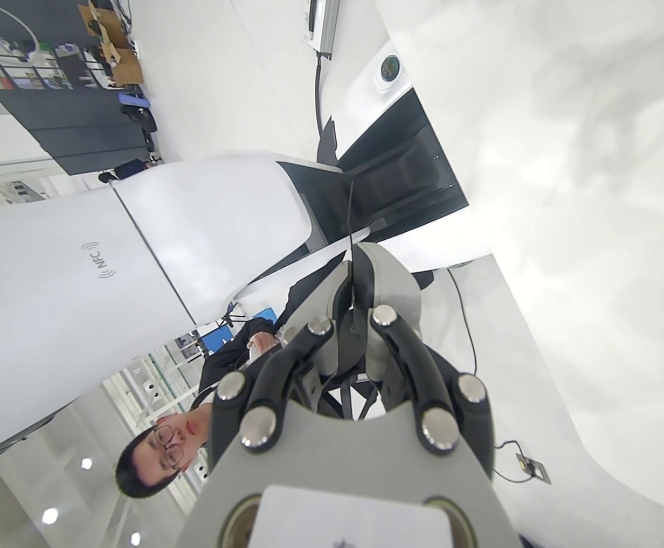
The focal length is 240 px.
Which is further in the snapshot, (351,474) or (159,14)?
(159,14)

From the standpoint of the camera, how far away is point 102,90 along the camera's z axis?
136.92 inches

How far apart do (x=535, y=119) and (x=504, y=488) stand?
203.9cm

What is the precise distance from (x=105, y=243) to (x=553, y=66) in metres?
0.42

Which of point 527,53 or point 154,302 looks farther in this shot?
point 154,302

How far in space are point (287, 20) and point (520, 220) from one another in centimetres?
152.2

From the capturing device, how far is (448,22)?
0.18 meters

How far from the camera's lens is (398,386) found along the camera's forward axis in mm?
73

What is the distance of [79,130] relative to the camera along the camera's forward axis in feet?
12.03

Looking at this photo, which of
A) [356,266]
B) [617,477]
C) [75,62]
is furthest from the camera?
[75,62]

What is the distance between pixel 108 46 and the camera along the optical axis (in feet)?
10.07

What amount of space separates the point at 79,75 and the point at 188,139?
71.91 inches

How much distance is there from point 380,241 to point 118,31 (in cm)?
462.3

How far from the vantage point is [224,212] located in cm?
30.5

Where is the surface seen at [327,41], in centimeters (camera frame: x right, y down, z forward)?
(-1.4, -98.1, 94.0)

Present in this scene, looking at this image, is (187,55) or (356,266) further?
(187,55)

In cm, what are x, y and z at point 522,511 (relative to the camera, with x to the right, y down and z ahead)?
(109.1, 134.0, 137.4)

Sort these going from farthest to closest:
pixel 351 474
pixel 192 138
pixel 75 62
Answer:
pixel 75 62 > pixel 192 138 > pixel 351 474

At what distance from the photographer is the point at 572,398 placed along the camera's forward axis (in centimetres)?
23.7

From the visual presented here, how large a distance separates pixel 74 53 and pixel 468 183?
537.0 centimetres

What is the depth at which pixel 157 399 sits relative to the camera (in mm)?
4903

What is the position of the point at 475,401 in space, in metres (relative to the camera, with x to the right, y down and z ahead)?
(0.039, 0.034, 0.064)

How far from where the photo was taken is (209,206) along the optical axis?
0.30 m
